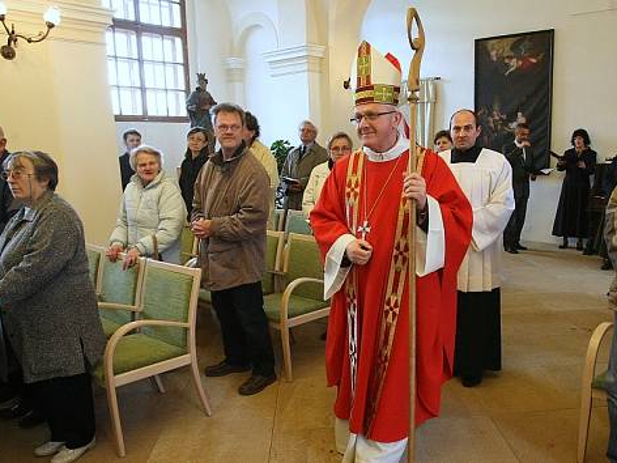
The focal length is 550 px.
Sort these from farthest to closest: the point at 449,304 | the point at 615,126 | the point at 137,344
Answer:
the point at 615,126 → the point at 137,344 → the point at 449,304

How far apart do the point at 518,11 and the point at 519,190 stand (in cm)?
252

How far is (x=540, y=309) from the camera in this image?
4.64 metres

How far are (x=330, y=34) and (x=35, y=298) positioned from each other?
5725 millimetres

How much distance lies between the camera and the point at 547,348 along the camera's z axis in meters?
3.71

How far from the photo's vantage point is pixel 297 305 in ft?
11.5

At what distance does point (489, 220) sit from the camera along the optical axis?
2931 mm

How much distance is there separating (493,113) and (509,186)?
5451mm

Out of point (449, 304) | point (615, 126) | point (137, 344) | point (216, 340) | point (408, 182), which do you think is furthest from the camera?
point (615, 126)

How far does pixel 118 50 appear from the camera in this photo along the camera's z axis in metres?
7.89

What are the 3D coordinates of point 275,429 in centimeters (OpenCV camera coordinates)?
(-17, 100, 280)

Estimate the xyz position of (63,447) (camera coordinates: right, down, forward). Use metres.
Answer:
(-1.15, 1.02, 2.66)

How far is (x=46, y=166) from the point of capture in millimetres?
2480

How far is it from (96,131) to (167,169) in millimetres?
3288

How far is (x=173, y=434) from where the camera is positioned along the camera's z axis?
2.82 m

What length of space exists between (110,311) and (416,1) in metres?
7.60

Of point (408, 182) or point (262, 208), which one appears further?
point (262, 208)

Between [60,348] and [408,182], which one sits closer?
[408,182]

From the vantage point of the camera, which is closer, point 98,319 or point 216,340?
point 98,319

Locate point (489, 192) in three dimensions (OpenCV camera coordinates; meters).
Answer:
(0.99, -0.21, 2.98)

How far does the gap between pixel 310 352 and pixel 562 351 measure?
5.65 feet

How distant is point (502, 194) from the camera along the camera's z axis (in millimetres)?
2950

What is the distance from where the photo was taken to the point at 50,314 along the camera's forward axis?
2.45m
